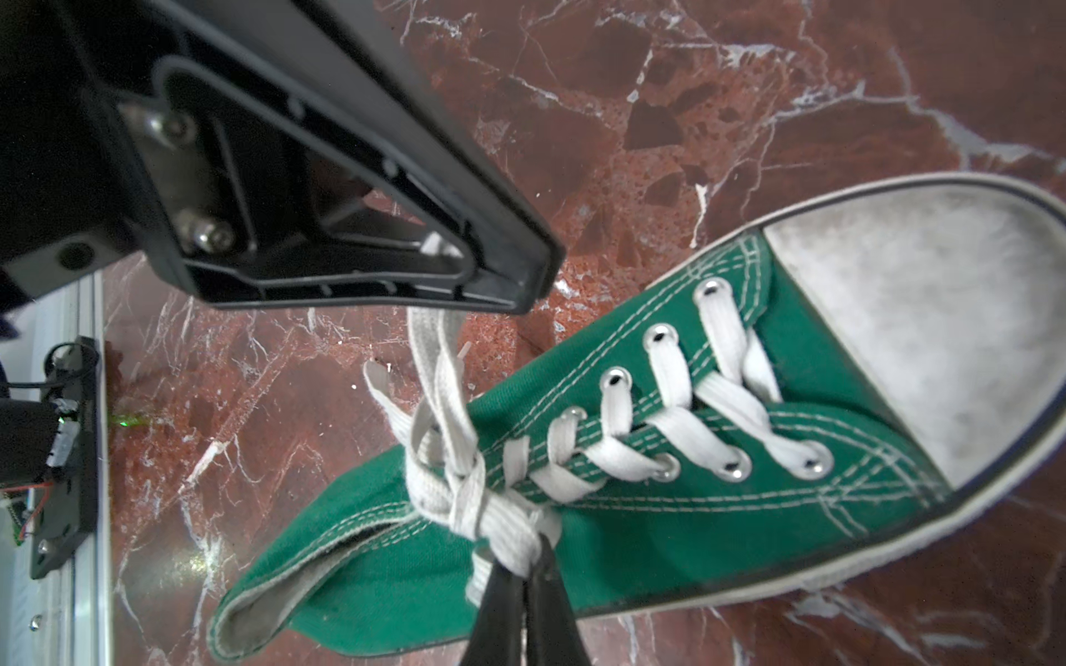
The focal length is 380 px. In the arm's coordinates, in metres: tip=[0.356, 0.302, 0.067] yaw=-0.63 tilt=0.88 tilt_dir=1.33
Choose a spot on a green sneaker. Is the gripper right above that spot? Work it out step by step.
Green sneaker: pixel (801, 408)
Going straight down, the gripper lands at: (579, 523)
Offset right in the picture ≈ 0.068 m
Offset up in the picture ≈ 0.030 m
Picture right, in the arm's axes = (cos(yaw), sin(yaw)) = (cos(-0.63), sin(-0.63)) = (0.808, -0.589)
Picture up, in the arm's axes = (-sin(yaw), cos(yaw)) = (0.589, 0.808)
Move = offset right × picture right + offset up × picture up = 0.068 × (0.808, -0.589) + 0.030 × (0.589, 0.808) = (0.073, -0.016) m
Goal = tip + move = (0.356, 0.302) + (0.073, -0.016) = (0.429, 0.286) m
Distance to move = √(0.073² + (-0.016)²) = 0.075 m
Lined up (within 0.02 m)? 0.075 ≥ 0.02, so no
